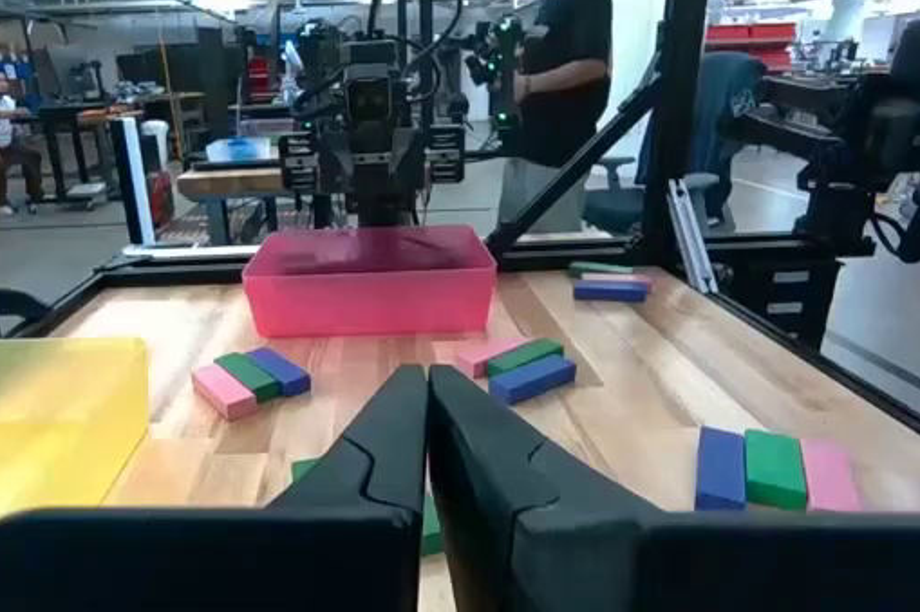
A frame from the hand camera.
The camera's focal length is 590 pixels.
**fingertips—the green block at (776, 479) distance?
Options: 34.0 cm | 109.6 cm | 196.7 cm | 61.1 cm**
34.0 cm

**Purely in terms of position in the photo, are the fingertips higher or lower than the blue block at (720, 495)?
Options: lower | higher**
higher

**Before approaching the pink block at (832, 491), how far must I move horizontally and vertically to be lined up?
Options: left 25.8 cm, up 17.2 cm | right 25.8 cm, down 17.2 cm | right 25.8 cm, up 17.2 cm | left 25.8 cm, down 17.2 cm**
right 25.8 cm, down 17.2 cm

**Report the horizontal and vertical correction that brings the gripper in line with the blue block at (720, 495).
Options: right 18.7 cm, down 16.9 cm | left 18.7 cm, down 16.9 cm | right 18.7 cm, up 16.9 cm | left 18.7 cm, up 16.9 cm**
right 18.7 cm, down 16.9 cm

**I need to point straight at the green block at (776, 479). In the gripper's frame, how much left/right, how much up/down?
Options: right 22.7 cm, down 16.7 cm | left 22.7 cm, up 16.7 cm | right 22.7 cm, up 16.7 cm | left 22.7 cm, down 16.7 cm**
right 22.7 cm, down 16.7 cm

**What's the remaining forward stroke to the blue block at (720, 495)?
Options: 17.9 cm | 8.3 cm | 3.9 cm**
17.9 cm

